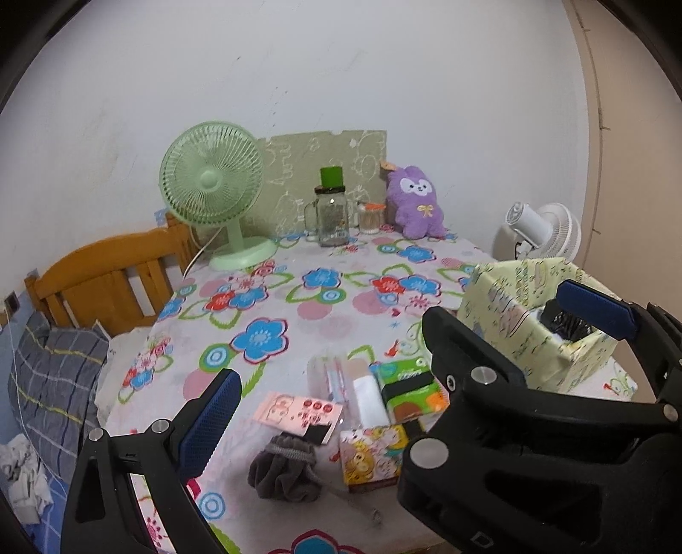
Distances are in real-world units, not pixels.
distance point column 148, row 207 to point column 172, row 324:
44.9cm
range to point column 489, row 301:
24.5cm
point column 328, row 409 ↔ point column 387, row 208 distance:
63.8cm
3D dist point column 241, row 118 to point column 286, row 89:
13.7cm
point column 286, row 89 camera distance:
50.5cm
estimated depth of point column 387, row 208:
72.5cm
point column 241, row 118 z-depth:
52.1cm
depth of point column 172, row 324:
37.9cm
